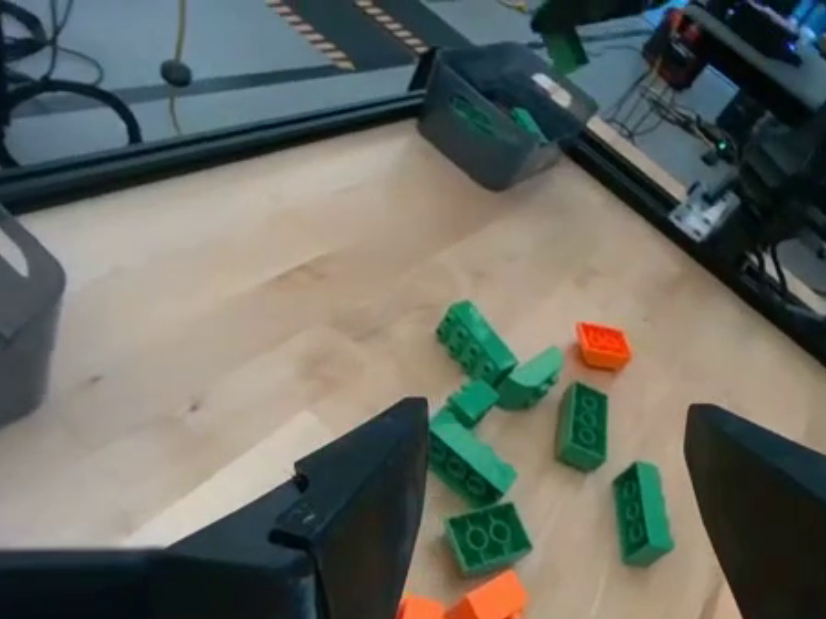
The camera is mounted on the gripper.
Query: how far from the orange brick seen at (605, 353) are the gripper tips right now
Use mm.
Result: 404
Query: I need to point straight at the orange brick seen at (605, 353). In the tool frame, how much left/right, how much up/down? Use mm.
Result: 75 to the right / 132 down
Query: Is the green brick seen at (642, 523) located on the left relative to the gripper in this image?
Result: nope
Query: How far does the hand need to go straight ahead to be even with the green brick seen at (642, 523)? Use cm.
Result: 23.7
